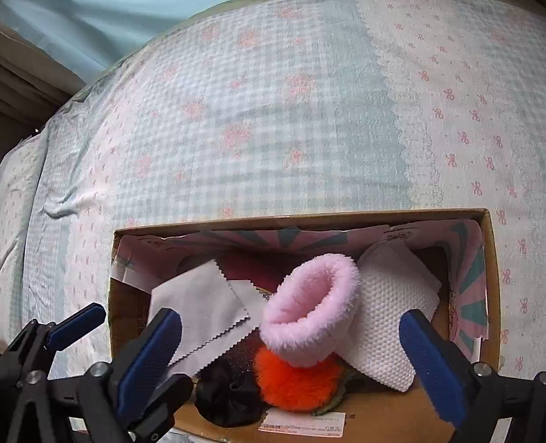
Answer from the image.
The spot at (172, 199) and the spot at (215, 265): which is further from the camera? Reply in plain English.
Seen from the camera, of the spot at (172, 199) and the spot at (215, 265) the further one is the spot at (172, 199).
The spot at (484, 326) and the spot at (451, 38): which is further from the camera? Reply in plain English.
Seen from the camera, of the spot at (484, 326) and the spot at (451, 38) the further one is the spot at (451, 38).
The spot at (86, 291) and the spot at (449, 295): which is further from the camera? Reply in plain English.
Seen from the camera, of the spot at (86, 291) and the spot at (449, 295) the further one is the spot at (86, 291).
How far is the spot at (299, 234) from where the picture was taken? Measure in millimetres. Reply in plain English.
From the lens, the spot at (299, 234) is about 185mm away.
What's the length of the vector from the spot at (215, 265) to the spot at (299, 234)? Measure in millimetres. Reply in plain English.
Between the spot at (215, 265) and the spot at (299, 234), the distance is 81mm.
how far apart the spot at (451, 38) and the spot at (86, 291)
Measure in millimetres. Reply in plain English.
Measured in 3D, the distance from the spot at (451, 38) to the spot at (86, 291) is 705mm.
